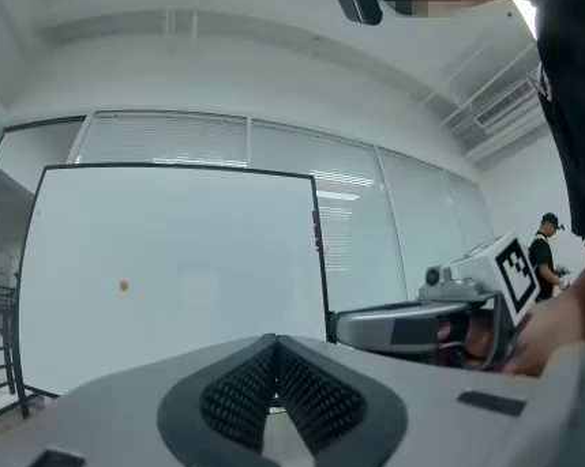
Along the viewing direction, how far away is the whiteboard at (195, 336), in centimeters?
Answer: Roughly 58 cm
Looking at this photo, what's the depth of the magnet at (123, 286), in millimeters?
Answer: Roughly 542 mm
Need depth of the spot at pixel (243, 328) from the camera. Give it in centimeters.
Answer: Roughly 64 cm
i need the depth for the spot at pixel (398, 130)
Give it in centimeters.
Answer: Roughly 198 cm
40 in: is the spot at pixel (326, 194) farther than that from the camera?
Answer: Yes
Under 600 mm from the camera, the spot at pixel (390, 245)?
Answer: No
